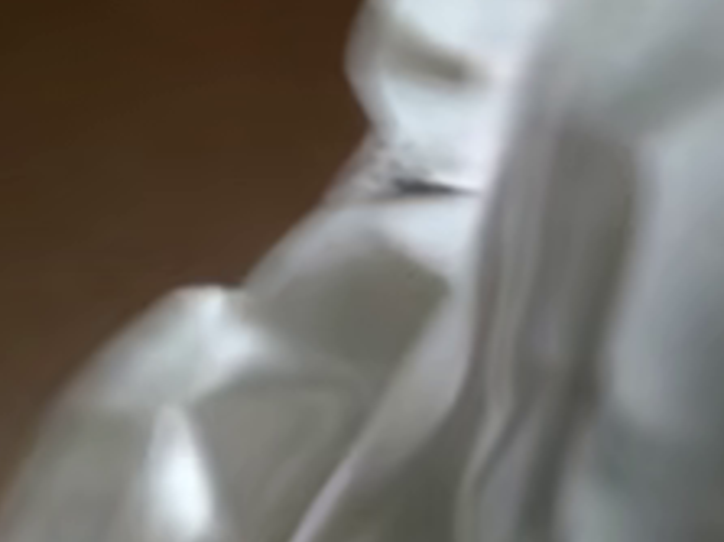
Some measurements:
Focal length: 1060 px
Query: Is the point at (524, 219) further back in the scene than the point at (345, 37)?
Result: No.
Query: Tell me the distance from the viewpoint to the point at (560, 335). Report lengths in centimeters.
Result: 15.2
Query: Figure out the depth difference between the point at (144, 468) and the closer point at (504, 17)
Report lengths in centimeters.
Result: 2.5
